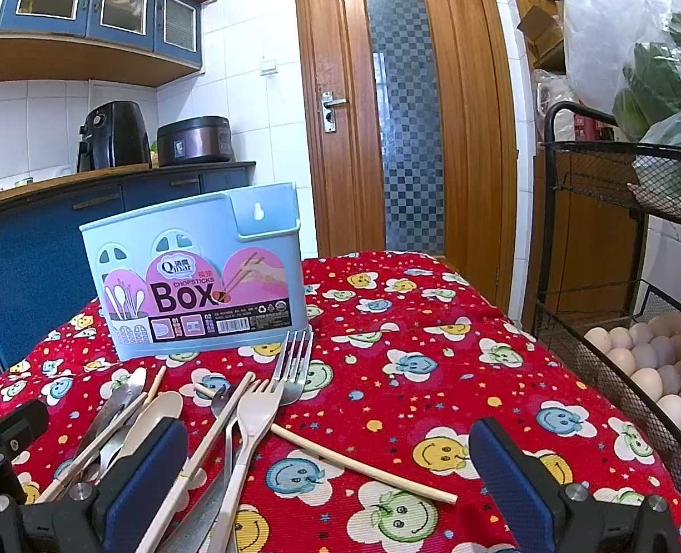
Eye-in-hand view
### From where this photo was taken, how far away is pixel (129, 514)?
5.5 cm

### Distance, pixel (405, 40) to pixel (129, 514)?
156.8 cm

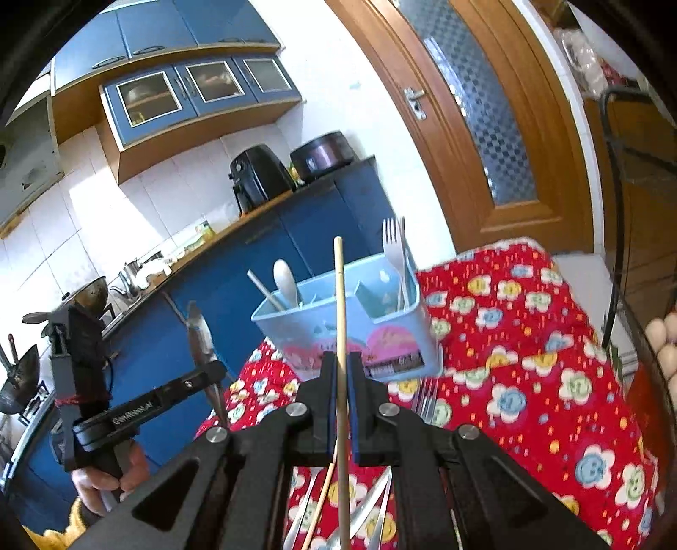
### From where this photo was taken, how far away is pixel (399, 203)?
142.9 cm

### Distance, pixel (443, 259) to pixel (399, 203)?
43.7 cm

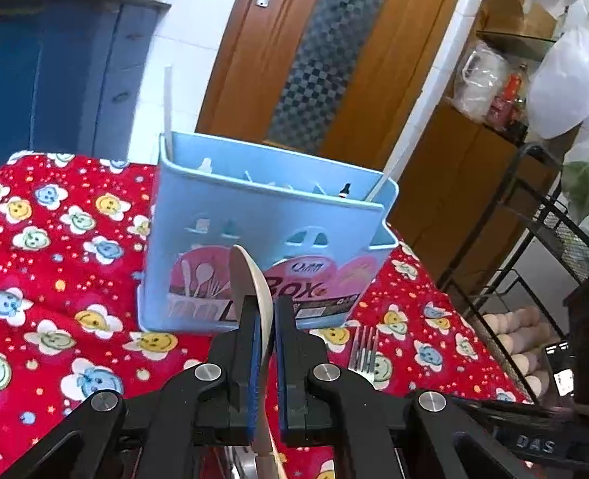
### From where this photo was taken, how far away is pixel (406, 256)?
47.5 cm

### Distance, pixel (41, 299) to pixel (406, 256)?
45.1 cm

